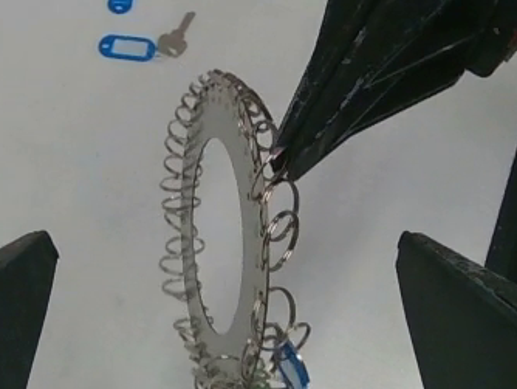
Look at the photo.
The blue-tagged key seen at x=293, y=369: which way does the small silver key seen at x=172, y=44 have to move to get there, right or left?
Right
Relative to where the blue-tagged key seen at x=293, y=369 is, is the small silver key seen at x=172, y=44 closer to the lens or farther from it?
Farther
Determine whether the blue-tagged key seen at x=293, y=369 is down or up from the small silver key seen at x=172, y=44 in the image.
Down
